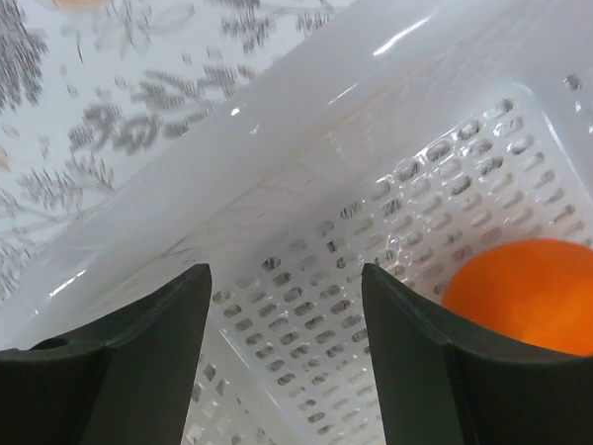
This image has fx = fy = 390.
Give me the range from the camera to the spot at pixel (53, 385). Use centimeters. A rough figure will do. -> Somewhere near 5 cm.
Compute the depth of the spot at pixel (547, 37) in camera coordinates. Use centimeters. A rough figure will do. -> Around 17 cm.
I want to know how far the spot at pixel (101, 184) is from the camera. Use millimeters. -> I'd estimate 195 mm.
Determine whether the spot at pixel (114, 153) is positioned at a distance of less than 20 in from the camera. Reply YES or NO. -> YES.
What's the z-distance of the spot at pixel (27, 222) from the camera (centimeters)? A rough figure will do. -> 20 cm from the camera.
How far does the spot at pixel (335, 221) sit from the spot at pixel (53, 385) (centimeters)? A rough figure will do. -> Close to 15 cm.
